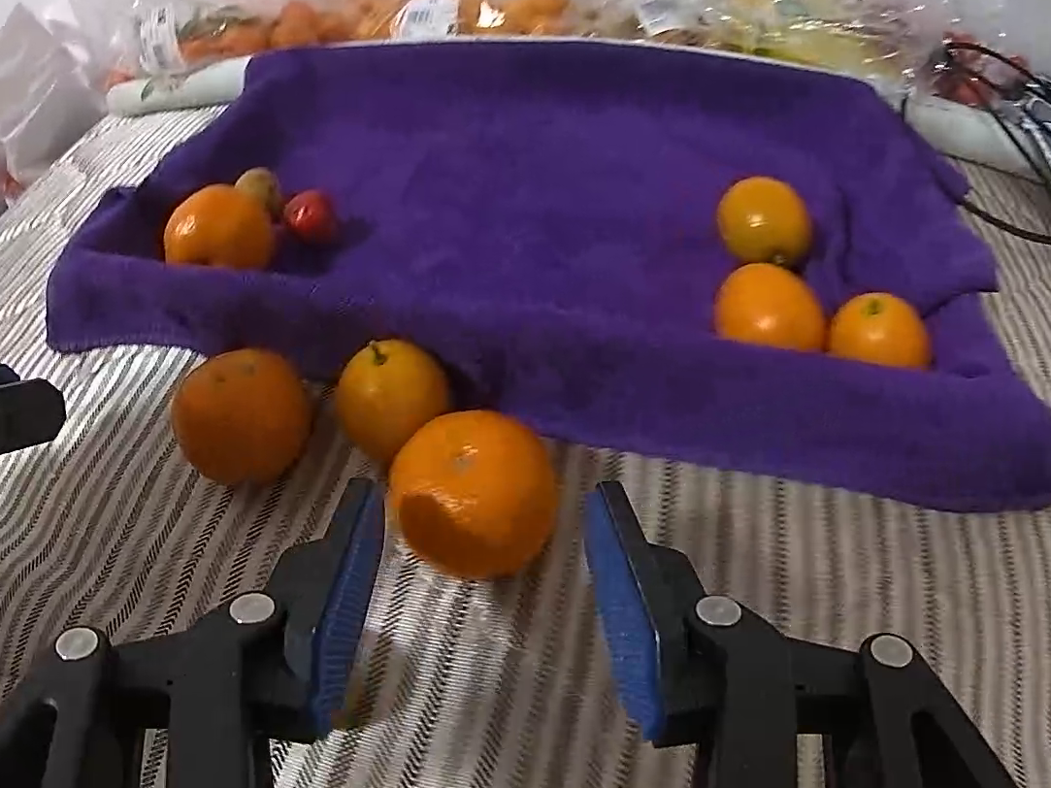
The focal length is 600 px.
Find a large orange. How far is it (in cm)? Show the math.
Location: (473, 483)
Edge pixels: (472, 411), (472, 577)
Apparent size = 577 - 411 = 166 px
Actual size: about 3.8 cm
Distance from the camera = focal length * actual size / apparent size = 600 * 3.8 / 166 = 13.7 cm
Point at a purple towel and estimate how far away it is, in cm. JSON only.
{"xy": [527, 199], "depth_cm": 24.4}
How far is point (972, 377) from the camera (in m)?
0.12
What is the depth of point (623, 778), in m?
0.10
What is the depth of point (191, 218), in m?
0.20
